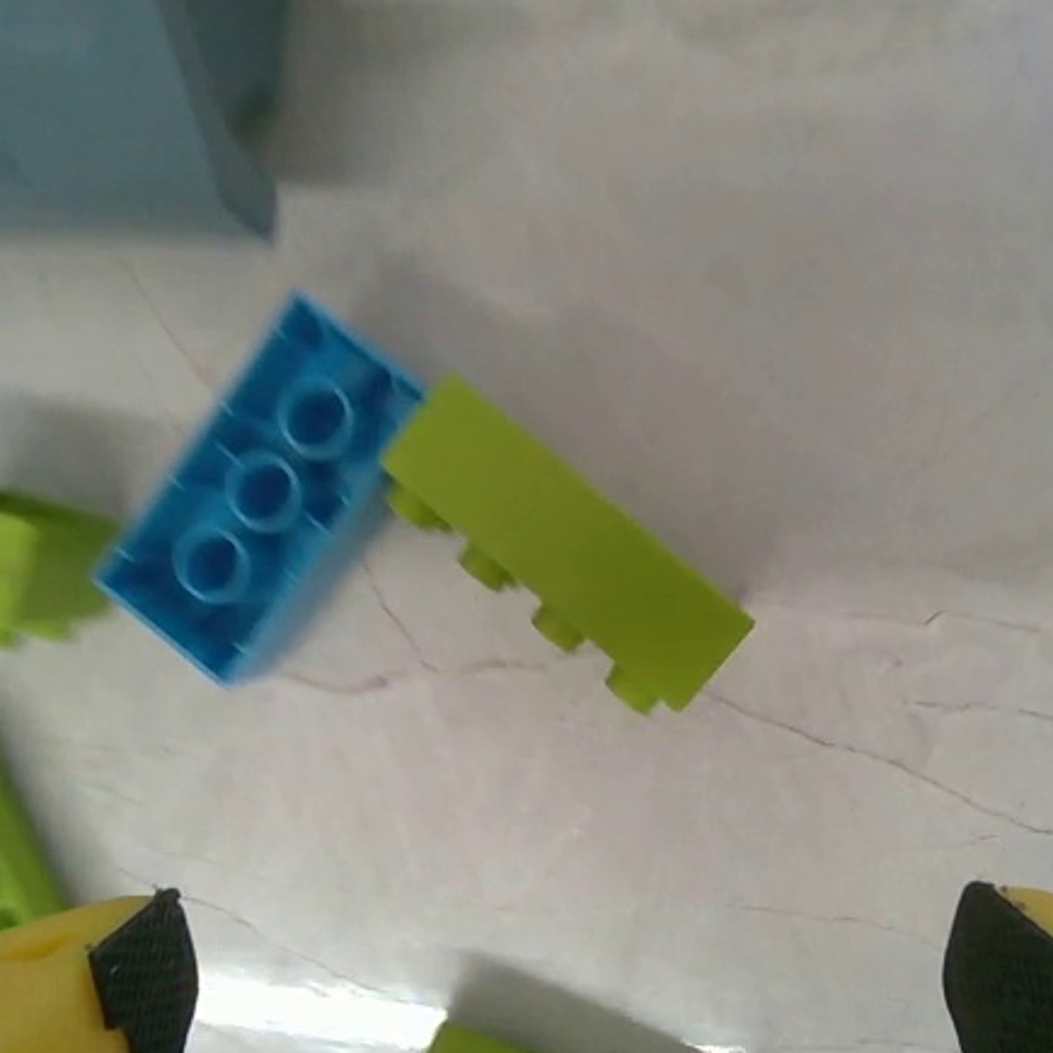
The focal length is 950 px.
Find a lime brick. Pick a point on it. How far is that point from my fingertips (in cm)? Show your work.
Where the fingertips would meet: pixel (567, 942), depth ≈ 9.3 cm
Lime brick: pixel (565, 545), depth ≈ 15.0 cm
Ahead = object depth − fingertip depth = 15.0 − 9.3 = 5.7 cm
Right of the fingertips ≈ 0.0 cm
Down from the fingertips ≈ -4.1 cm
Total distance = √(ahead² + right² + down²) = √(5.7² + 0.0² + (-4.1)²) = 7.0 cm
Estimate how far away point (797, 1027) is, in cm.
18.0
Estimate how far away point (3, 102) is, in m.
0.133
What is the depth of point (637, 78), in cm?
17.9
